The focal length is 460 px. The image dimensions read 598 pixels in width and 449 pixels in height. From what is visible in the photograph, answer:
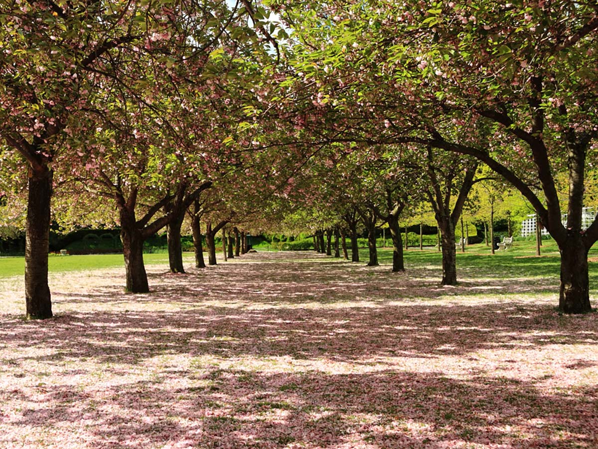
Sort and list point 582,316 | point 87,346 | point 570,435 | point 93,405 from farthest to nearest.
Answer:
1. point 582,316
2. point 87,346
3. point 93,405
4. point 570,435

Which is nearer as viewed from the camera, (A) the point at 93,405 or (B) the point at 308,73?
(A) the point at 93,405

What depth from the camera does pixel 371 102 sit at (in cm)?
845

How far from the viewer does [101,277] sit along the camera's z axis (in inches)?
1128

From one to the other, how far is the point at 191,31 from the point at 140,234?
12.5 meters

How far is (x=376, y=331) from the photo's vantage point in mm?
10352

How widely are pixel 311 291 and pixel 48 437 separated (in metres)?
14.6

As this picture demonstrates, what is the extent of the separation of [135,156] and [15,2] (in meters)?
5.70

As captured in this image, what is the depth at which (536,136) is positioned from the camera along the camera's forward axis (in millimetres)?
9797

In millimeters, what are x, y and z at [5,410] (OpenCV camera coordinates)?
(-3602, 2276, 5625)

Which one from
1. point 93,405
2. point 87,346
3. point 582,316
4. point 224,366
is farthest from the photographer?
point 582,316

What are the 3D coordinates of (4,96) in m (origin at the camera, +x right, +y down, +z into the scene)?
(-5.15, -2.23, 8.01)

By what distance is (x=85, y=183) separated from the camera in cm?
1680

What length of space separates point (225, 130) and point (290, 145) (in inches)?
66.2

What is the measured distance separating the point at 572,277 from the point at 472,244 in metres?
66.1

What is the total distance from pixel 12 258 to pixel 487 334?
67.4 metres

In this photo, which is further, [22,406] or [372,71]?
[372,71]

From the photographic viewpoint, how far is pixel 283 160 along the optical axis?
12852mm

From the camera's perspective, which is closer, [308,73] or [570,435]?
[570,435]

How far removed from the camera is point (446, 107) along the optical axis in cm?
966

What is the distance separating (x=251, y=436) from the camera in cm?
474

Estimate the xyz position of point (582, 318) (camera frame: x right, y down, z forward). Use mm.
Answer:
(6708, 2220, 10844)

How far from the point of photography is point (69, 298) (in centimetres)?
1800
